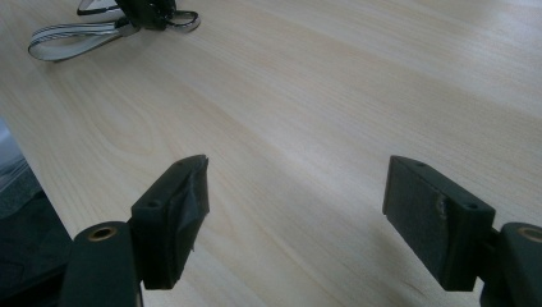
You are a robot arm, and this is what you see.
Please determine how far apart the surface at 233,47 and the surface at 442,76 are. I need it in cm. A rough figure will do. 13
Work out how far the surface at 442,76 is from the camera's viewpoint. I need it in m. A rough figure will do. 0.15
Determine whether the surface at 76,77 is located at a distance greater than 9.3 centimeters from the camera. yes
